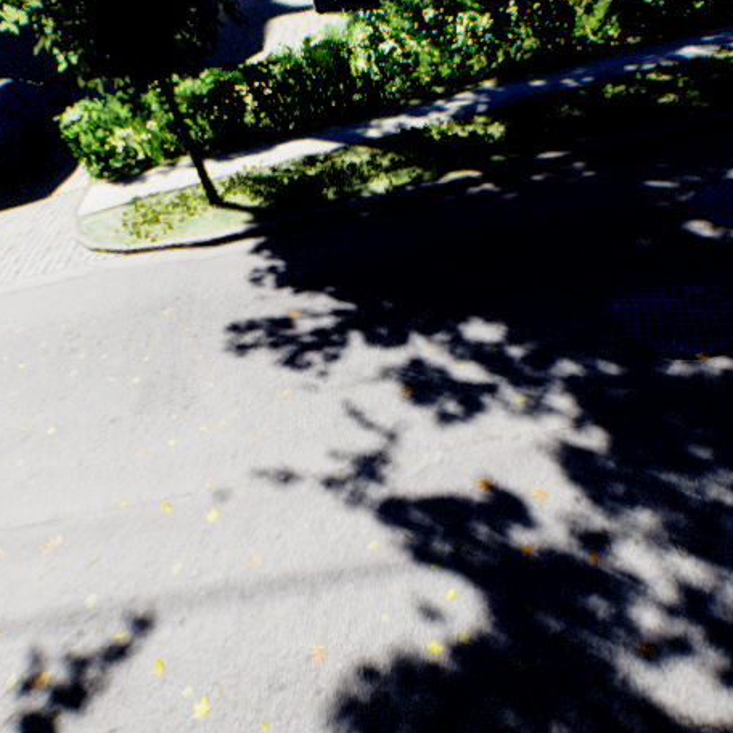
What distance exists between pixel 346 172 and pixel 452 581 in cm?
658

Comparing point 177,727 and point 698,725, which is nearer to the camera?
point 698,725

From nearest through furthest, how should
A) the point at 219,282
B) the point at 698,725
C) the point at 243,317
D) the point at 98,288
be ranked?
the point at 698,725 → the point at 243,317 → the point at 219,282 → the point at 98,288

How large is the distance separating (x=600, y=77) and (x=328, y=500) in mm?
8348

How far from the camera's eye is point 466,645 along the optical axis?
3151 millimetres

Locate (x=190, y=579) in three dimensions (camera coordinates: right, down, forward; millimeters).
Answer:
(-1352, 1641, 3840)

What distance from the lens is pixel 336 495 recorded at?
4115mm

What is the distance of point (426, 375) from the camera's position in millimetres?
4884

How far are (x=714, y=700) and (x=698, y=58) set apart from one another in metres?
9.44

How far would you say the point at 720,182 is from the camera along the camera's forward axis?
20.3 ft

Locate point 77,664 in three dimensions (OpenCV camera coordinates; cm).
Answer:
(-207, 214, 353)

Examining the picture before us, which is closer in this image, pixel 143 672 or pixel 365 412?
pixel 143 672

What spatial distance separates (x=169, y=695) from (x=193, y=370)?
3240 mm

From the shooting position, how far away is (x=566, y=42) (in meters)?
9.48

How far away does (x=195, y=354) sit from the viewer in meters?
5.85

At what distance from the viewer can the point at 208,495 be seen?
14.3 feet

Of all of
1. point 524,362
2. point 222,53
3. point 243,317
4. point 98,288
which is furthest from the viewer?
point 222,53

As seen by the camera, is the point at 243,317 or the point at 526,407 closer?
the point at 526,407

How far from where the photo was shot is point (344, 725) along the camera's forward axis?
296 centimetres

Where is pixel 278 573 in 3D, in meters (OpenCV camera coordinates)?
(-0.65, 1.54, 3.74)

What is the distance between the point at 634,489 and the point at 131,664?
3759mm

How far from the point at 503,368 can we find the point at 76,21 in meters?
6.81

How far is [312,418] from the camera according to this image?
4.78 m
